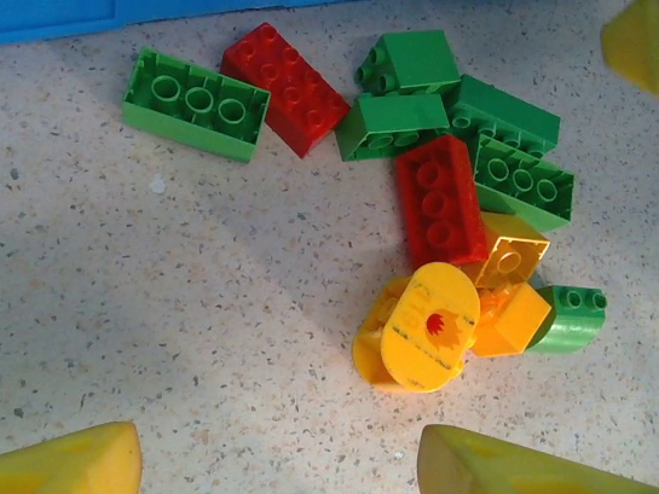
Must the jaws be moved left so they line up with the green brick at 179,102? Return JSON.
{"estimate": true}
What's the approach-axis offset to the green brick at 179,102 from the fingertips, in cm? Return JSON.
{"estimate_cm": 16.5}
